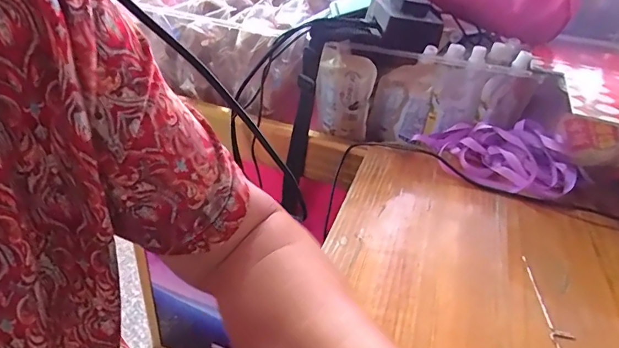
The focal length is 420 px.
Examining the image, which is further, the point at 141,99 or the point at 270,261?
the point at 270,261

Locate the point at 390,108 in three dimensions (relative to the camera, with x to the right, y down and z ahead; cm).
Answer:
(11.1, -8.9, 57.6)

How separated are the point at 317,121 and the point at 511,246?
0.330 meters

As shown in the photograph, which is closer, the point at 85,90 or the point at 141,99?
the point at 85,90

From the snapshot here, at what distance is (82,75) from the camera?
0.186 metres

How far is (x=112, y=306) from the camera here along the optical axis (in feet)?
0.824

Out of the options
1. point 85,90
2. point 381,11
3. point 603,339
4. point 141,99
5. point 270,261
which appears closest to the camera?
point 85,90

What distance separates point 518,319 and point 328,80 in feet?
1.243

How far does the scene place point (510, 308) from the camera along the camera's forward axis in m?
0.302

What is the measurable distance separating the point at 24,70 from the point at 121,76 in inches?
1.63

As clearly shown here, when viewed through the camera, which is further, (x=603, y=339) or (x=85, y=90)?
(x=603, y=339)

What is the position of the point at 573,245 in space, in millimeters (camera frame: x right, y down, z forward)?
(236, 64, 376)

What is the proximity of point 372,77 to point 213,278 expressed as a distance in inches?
14.49

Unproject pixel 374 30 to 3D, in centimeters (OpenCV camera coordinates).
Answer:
(8.2, -18.1, 53.1)

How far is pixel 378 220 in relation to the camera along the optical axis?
15.14 inches

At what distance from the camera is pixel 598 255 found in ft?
1.182

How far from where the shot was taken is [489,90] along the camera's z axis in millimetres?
507

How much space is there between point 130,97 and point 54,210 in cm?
7.1

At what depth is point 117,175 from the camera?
0.208 meters

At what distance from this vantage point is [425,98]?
0.550 metres

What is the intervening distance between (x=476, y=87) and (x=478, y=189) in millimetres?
165

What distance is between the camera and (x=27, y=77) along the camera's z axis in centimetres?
17.8

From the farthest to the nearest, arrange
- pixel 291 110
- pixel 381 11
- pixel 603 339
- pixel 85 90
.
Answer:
pixel 291 110 > pixel 381 11 > pixel 603 339 > pixel 85 90
